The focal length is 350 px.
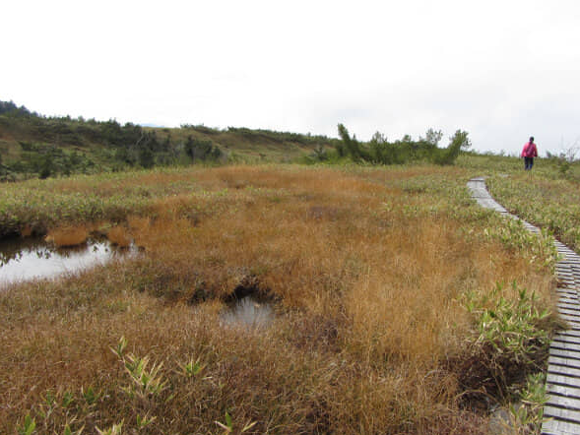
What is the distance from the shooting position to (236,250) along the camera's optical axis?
6506 millimetres

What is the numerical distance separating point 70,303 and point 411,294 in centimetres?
431

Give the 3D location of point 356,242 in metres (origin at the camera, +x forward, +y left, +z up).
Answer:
(6.74, -1.30, -0.49)

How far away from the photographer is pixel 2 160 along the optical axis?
65.1 feet

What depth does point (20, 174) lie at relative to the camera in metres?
16.9

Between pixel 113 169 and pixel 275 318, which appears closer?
pixel 275 318

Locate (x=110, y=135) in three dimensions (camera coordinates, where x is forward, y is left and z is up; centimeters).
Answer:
(3165, 1626, 745)

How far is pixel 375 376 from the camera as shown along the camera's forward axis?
2.95 metres

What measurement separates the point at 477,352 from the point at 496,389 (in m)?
0.33

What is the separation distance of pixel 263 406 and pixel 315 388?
46 cm

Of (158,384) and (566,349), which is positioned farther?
(566,349)

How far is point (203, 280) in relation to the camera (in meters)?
5.40

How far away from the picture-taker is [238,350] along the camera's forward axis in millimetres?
2906

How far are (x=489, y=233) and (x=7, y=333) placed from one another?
6.89 metres

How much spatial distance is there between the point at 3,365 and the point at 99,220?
7453 millimetres

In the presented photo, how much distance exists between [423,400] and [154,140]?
1076 inches

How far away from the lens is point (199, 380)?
2.33m

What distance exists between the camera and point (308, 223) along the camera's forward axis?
26.4 feet

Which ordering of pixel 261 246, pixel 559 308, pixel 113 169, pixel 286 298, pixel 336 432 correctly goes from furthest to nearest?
pixel 113 169 → pixel 261 246 → pixel 286 298 → pixel 559 308 → pixel 336 432

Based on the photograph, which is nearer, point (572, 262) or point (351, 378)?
point (351, 378)

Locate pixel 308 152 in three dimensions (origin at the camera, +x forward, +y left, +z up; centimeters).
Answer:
(4480, -241, 841)

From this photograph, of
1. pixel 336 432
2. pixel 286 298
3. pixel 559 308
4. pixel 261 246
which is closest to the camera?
pixel 336 432

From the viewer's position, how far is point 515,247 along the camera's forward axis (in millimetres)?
5461
